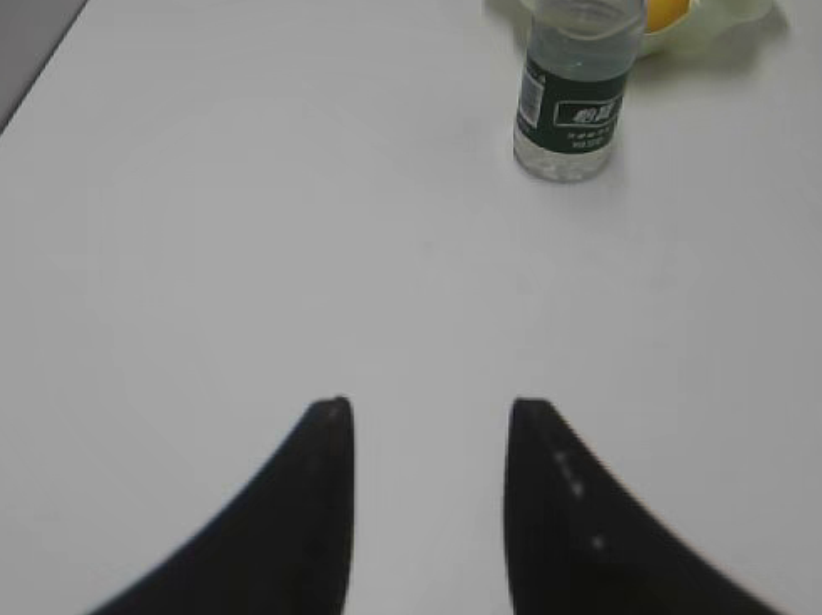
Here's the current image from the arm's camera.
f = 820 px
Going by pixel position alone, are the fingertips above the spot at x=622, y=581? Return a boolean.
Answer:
true
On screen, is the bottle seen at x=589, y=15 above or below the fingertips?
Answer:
above
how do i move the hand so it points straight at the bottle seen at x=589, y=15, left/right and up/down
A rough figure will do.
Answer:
right by 9 centimeters / up by 3 centimeters
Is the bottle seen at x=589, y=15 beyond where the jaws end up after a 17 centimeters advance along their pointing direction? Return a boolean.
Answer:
true
